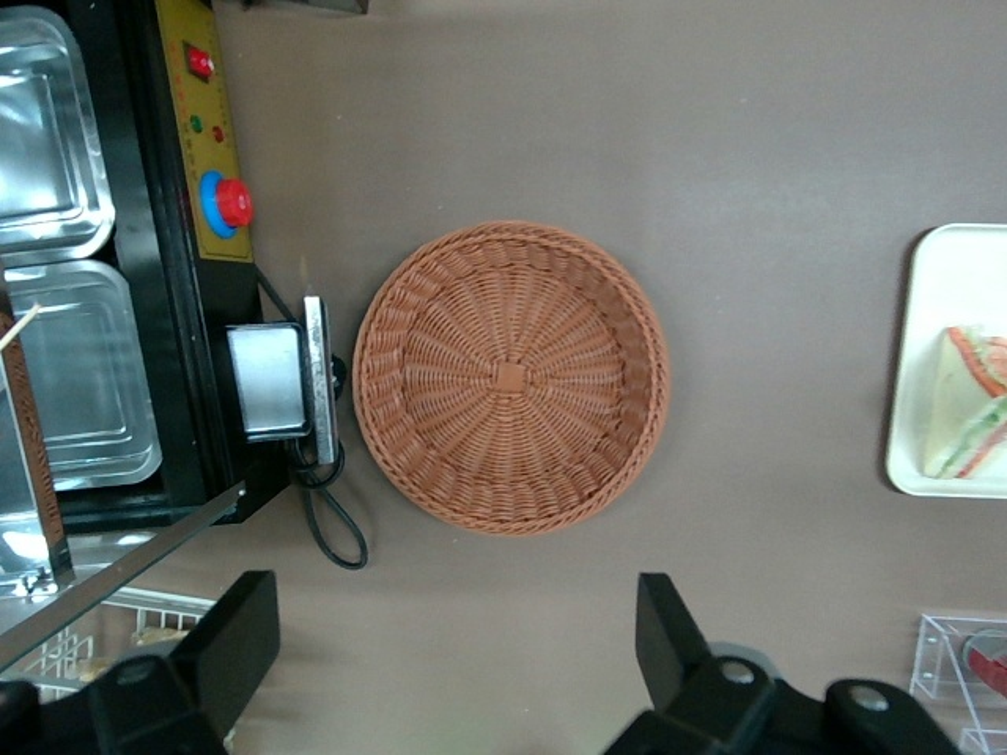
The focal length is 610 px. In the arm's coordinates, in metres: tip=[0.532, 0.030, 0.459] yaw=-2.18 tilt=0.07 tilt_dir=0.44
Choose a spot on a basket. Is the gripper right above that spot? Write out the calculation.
Basket: at (512, 376)
Spot straight below the gripper: (521, 381)
Error right in the image ≈ -0.010 m
Error up in the image ≈ 0.004 m
Image right, in the arm's axes = (cos(yaw), sin(yaw)) = (cos(-2.18), sin(-2.18)) = (-0.572, -0.820)
Image up, in the arm's axes = (-sin(yaw), cos(yaw)) = (0.820, -0.572)
Move = error right × image right + error up × image up = -0.010 × (-0.572, -0.820) + 0.004 × (0.820, -0.572) = (0.009, 0.006) m
Goal = tip + move = (0.532, 0.030) + (0.009, 0.006) = (0.541, 0.036) m
Distance to move = √(0.009² + 0.006²) = 0.011 m
Lined up (within 0.02 m)? 0.011 < 0.02, so yes
